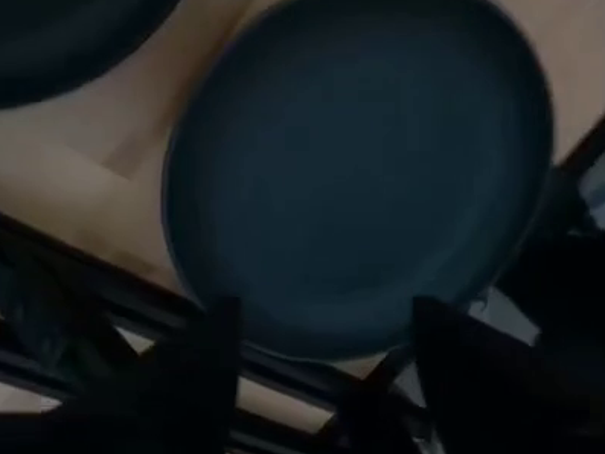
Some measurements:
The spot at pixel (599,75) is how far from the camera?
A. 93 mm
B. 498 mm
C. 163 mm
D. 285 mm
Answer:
D.
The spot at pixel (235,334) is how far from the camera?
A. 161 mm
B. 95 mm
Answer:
B.
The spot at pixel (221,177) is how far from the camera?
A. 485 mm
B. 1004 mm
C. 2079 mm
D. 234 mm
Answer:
D.
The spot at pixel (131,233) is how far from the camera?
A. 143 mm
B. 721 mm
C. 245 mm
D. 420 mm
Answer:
C.
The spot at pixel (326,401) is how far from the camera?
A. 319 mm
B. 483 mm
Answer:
A.
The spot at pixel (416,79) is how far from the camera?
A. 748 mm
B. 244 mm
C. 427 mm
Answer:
B.
